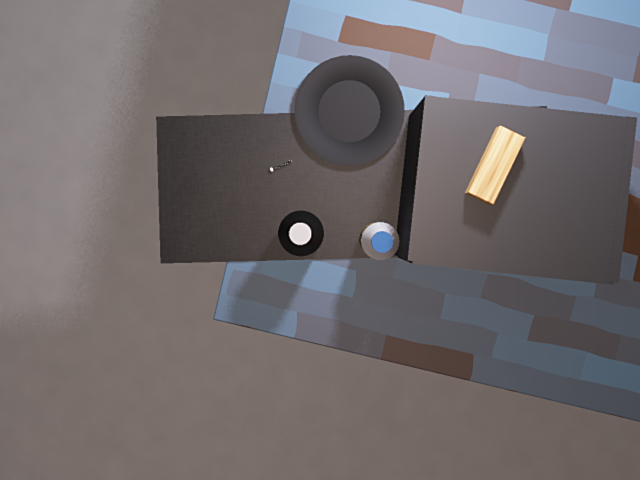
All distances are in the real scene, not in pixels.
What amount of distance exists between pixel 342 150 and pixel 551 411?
1235mm

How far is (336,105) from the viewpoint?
152.6cm

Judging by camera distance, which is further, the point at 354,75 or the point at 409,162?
the point at 354,75

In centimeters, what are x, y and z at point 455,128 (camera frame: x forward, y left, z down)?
(129.2, -17.7, -14.5)

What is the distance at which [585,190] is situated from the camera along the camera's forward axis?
1.29 metres

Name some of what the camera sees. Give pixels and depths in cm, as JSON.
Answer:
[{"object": "block", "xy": [495, 165], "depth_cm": 126.2}, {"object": "bottle", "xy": [301, 233], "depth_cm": 136.1}]

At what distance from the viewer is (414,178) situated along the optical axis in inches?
51.99

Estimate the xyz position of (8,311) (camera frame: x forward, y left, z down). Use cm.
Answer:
(247.1, 77.7, 17.8)

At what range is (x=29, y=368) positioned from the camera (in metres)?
2.47

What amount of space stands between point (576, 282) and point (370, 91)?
435 millimetres

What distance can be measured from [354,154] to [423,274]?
0.703ft

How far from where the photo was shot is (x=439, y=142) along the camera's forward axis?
129.2 cm

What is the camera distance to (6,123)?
2.46 m

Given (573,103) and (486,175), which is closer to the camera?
(486,175)

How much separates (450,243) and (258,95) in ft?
4.15

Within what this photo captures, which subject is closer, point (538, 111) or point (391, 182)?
point (538, 111)

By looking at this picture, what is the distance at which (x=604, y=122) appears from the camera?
1.29m

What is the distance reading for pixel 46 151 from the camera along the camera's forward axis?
246.5 cm
